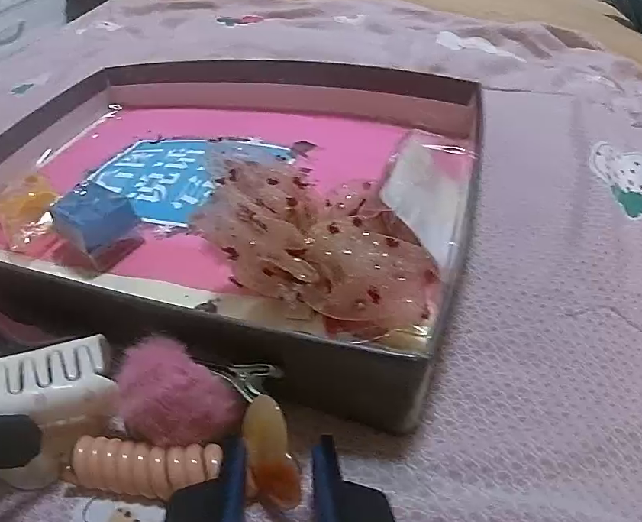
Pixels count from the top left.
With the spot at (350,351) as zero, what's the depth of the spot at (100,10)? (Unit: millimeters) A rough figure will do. 627 millimeters
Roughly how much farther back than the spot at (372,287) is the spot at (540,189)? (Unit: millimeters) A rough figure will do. 77 millimeters
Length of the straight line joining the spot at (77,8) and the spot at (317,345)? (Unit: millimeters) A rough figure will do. 1888 millimeters
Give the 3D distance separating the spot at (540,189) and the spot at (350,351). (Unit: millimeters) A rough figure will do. 177 millimeters
